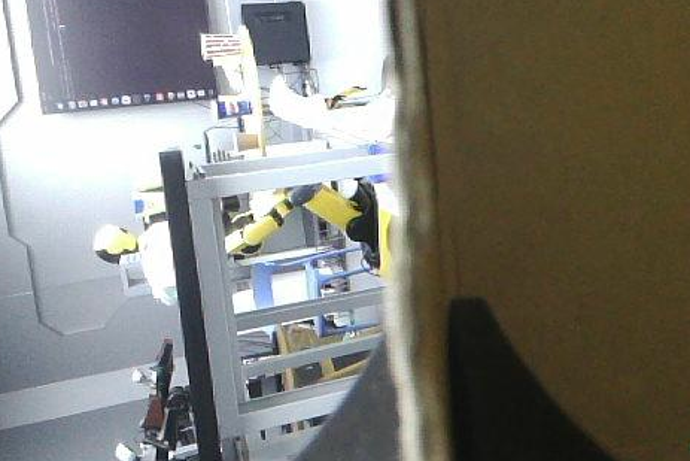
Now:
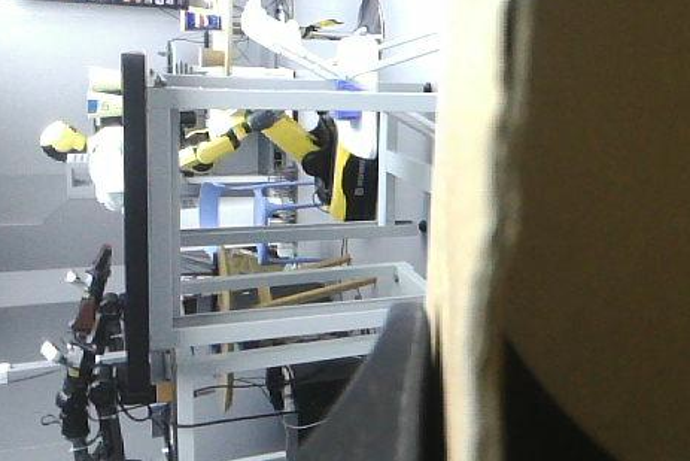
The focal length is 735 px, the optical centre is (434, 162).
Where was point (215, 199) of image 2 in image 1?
[267, 278]
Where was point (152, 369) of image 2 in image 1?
[225, 458]
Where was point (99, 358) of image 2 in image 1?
[172, 454]
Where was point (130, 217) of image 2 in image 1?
[185, 308]
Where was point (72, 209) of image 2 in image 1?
[131, 308]
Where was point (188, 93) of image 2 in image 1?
[226, 180]
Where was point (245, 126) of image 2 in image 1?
[286, 202]
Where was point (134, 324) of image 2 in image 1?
[202, 414]
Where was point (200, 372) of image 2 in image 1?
[272, 455]
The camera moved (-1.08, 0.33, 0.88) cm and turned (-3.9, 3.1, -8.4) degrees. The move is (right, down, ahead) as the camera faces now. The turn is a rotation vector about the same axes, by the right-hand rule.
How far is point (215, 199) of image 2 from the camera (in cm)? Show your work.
Same point in image 1: (267, 278)
Lens distortion: small
Corrected for the turn = (267, 278) rotated by (3.9, -3.1, 8.4) degrees = (214, 200)
Disparity in x = 214 - 215 = -1 px, too small to triangulate
Estimated depth ≈ 385.3 cm
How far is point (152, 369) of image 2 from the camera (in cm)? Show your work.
Same point in image 1: (225, 458)
Lens distortion: small
Corrected for the turn = (225, 458) rotated by (3.9, -3.1, 8.4) degrees = (149, 370)
Disparity in x = 149 - 152 = -3 px, too small to triangulate
Estimated depth ≈ 166.6 cm
